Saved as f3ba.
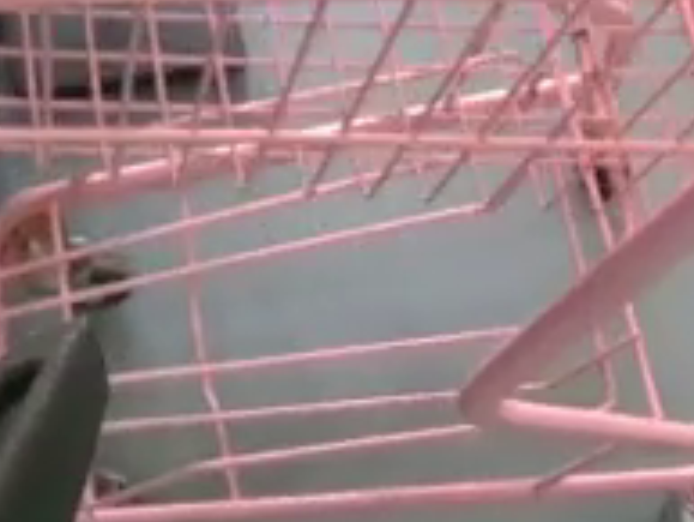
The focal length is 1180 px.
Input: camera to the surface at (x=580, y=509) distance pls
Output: 105.0 cm
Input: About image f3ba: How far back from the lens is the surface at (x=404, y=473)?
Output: 102.5 cm
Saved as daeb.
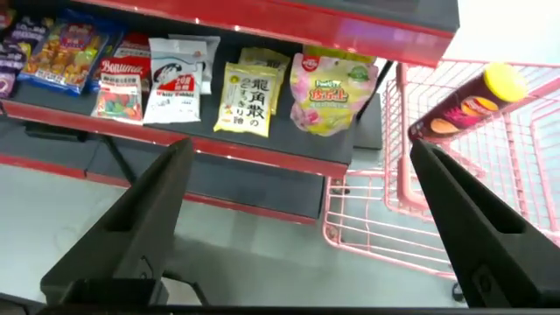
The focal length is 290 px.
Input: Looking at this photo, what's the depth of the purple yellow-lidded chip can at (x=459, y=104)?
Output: 48.5 cm
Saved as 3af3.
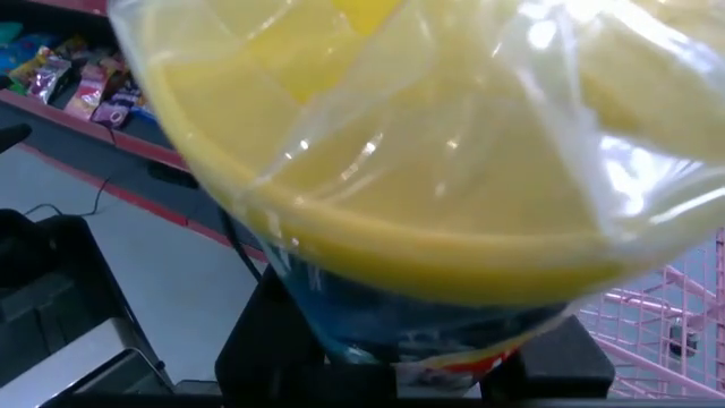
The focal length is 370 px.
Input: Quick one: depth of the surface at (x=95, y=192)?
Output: 146.2 cm
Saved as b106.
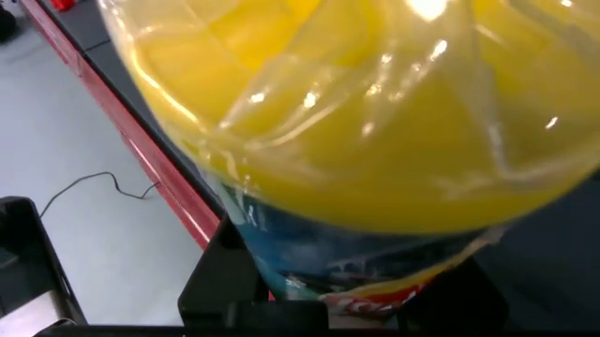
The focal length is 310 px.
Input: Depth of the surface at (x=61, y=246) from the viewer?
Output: 126.5 cm
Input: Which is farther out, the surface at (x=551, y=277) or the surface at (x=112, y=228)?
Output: the surface at (x=112, y=228)
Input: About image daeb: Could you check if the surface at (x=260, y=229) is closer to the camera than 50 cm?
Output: no
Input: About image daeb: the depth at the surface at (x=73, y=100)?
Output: 69.7 cm
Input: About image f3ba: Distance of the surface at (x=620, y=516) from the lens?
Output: 105.2 cm
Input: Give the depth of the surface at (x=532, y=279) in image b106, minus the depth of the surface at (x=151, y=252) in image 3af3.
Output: -108.1 cm
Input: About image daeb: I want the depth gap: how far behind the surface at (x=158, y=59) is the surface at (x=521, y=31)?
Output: 99.4 cm
